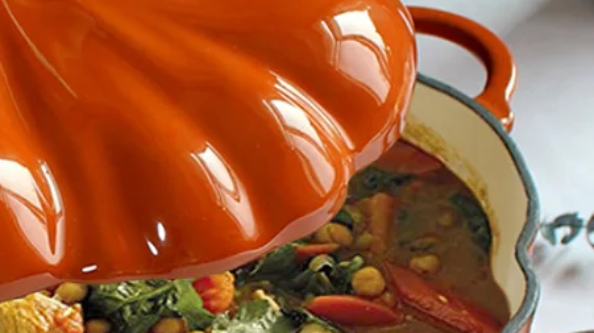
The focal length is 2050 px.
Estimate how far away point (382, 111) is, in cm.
61.1
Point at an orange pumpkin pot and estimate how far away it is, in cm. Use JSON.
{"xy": [28, 180], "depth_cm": 58.0}
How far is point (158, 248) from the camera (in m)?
0.58
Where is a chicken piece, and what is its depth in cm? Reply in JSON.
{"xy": [38, 329], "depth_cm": 68.2}
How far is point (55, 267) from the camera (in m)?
0.58
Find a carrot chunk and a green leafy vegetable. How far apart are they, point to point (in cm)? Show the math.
Carrot chunk: at (443, 306), depth ≈ 69.0 cm
Green leafy vegetable: at (145, 306), depth ≈ 69.0 cm
Gap in the image plane ≈ 10.0 cm
Depth gap = 69.0 − 69.0 = 0.0 cm
Distance = √(gap in the image plane² + depth gap²) = √(10.0² + 0.0²) = 10.0 cm
